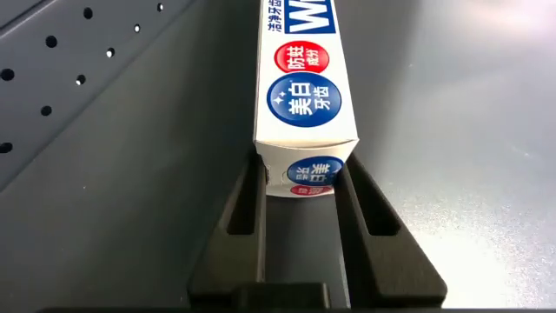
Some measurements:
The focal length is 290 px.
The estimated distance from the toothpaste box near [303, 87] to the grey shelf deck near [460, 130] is 3.9 inches.
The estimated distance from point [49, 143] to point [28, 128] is 0.5 inches.
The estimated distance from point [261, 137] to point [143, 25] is 6.1 inches.
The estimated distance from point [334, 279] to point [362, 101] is 3.9 inches.
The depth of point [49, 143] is 6.3 inches.
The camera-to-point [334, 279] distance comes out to 4.6 inches.
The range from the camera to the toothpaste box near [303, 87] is 4.2 inches.
